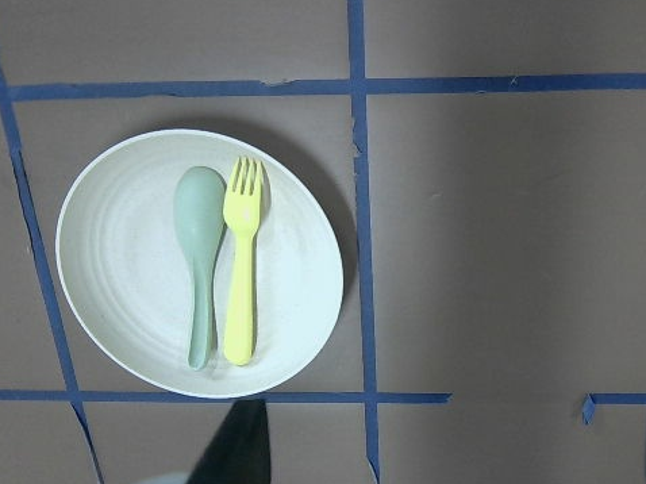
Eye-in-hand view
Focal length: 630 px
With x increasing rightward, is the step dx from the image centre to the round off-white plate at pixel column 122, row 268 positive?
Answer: No
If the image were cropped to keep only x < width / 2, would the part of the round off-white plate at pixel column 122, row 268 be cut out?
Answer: No
